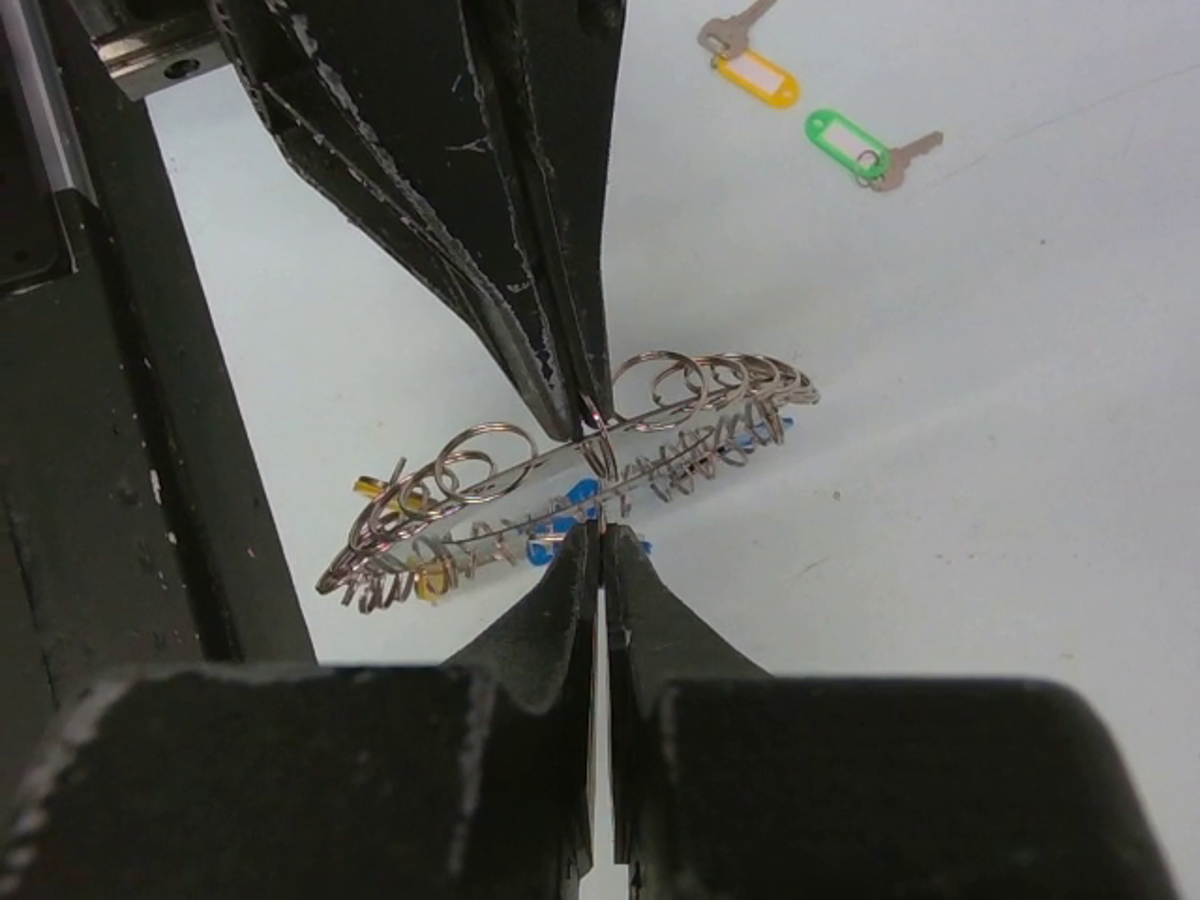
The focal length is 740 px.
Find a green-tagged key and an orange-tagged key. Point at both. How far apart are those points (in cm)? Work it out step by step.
Green-tagged key: at (839, 139), depth ≈ 38.5 cm
Orange-tagged key: at (747, 70), depth ≈ 38.8 cm
Gap in the image plane ≈ 6.1 cm
Depth gap = 38.8 - 38.5 = 0.3 cm
Distance = sqrt(gap in the image plane^2 + depth gap^2) = sqrt(6.1^2 + 0.3^2) = 6.1 cm
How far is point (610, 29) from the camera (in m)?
0.100
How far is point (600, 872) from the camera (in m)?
0.111
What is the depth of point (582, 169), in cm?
11.3
